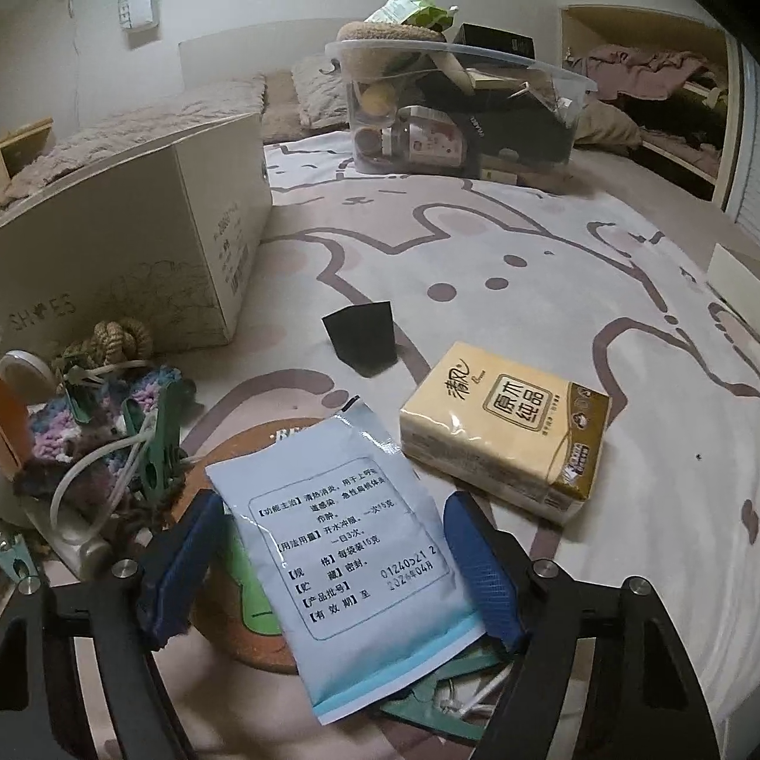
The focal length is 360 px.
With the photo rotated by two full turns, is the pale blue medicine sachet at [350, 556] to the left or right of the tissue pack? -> left
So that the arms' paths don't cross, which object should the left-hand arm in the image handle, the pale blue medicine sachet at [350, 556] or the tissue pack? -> the pale blue medicine sachet
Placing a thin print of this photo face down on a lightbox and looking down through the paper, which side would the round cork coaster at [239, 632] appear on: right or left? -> right
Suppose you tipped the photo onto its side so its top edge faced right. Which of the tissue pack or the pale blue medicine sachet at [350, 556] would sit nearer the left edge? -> the pale blue medicine sachet
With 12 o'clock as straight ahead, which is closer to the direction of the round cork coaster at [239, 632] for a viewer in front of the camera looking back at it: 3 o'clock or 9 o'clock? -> 3 o'clock
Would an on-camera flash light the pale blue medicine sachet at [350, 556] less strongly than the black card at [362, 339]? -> no
